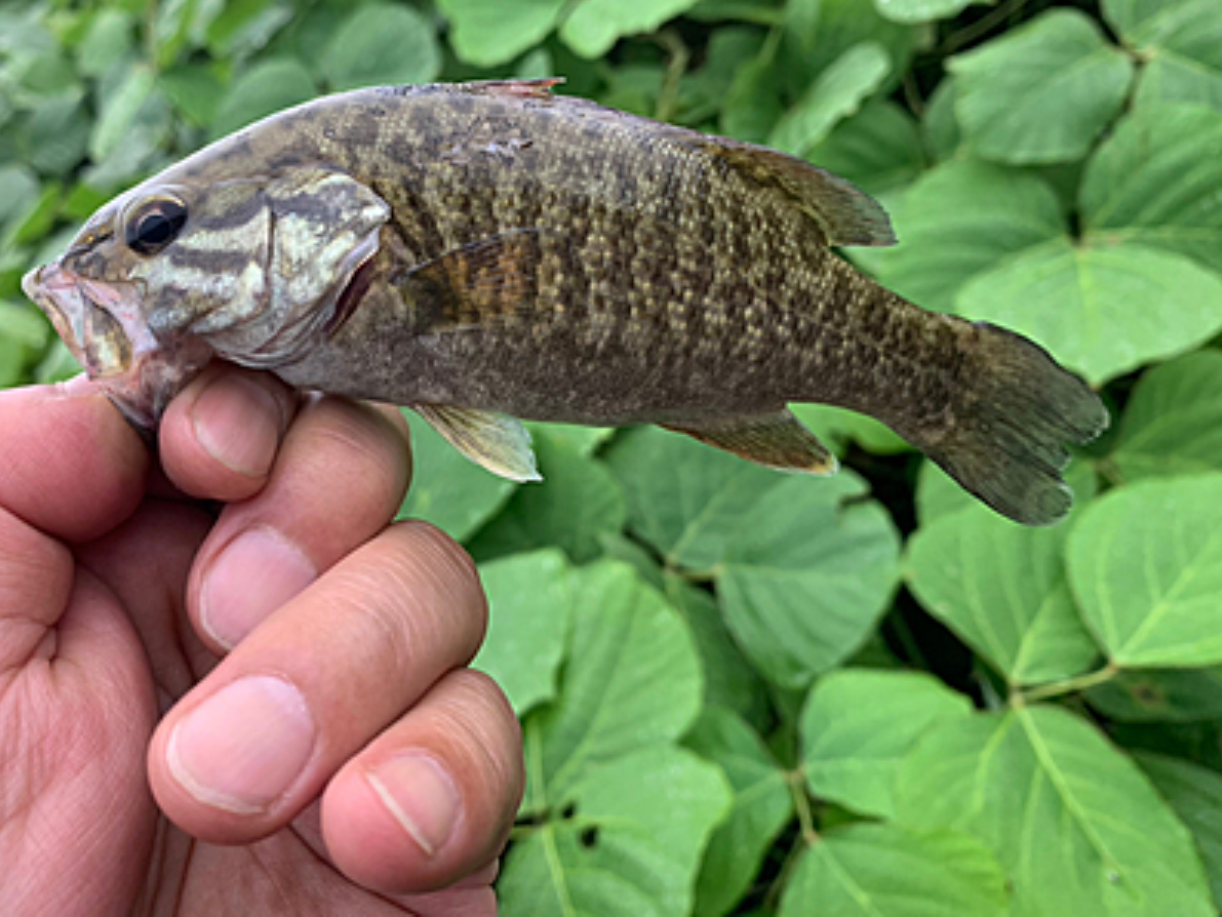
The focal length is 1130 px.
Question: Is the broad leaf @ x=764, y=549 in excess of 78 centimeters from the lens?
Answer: No

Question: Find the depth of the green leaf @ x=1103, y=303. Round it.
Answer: 31 centimeters

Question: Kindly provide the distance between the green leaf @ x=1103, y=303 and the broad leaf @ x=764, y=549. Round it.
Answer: 12 centimeters

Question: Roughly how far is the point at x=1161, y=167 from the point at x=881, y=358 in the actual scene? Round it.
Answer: 19 centimeters

